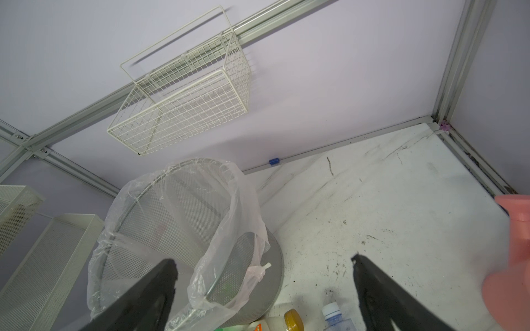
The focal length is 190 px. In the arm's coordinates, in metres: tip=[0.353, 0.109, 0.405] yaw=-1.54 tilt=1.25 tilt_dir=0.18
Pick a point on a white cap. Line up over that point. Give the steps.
White cap: at (330, 311)
Spot straight below the gripper: (341, 320)
Gap right in the image ≈ -0.016 m
Gap up in the image ≈ 0.013 m
Image right, in the arm's axes = (cos(yaw), sin(yaw)) = (cos(-1.54), sin(-1.54)) = (0.031, -1.000)
Image up, in the arm's axes = (-sin(yaw), cos(yaw)) = (1.000, 0.031)
Move = gap right × image right + gap up × image up = -0.016 × (0.031, -1.000) + 0.013 × (1.000, 0.031) = (0.013, 0.016) m
Goal = tip + move = (0.353, 0.109) + (0.013, 0.016) = (0.366, 0.125) m
Distance to move = √(0.013² + 0.016²) = 0.021 m
Lined up to begin with (within 0.02 m)? 0.021 ≥ 0.02, so no
